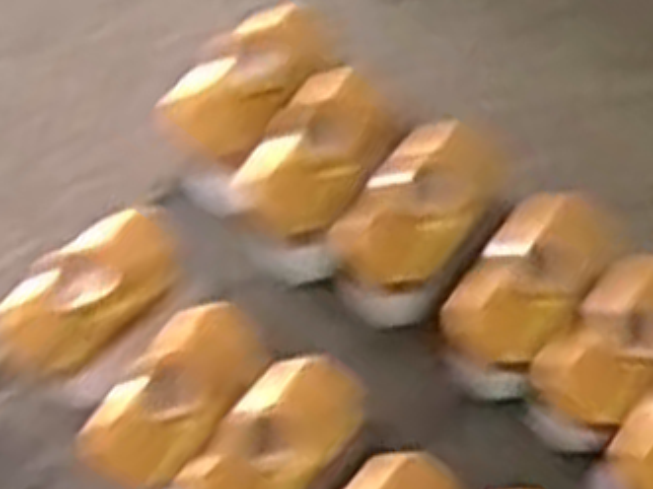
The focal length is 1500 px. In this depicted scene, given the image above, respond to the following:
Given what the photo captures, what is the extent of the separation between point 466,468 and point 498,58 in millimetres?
331

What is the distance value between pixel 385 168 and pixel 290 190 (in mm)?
60

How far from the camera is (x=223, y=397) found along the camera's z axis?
0.88m

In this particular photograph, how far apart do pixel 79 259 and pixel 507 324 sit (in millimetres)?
257

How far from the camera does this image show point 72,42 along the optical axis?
1.20 m

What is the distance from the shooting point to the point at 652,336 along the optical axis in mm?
858

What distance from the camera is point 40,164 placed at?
1.15 metres

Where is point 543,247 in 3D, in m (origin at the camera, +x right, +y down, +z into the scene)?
(0.127, 0.002, 0.875)

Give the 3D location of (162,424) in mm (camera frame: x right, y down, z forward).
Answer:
(-93, 103, 872)

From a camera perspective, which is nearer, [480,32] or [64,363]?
[64,363]

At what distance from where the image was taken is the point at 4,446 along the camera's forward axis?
102.9 centimetres

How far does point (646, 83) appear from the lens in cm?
113.3

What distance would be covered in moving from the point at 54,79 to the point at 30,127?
0.06 m

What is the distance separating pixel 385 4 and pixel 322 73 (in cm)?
27.8

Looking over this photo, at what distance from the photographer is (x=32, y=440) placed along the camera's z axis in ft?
3.38

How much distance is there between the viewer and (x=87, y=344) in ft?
3.00

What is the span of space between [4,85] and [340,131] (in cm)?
41.3

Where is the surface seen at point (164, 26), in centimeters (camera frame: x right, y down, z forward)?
(-12.8, -17.4, 119.8)

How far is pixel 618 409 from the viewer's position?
87.4cm
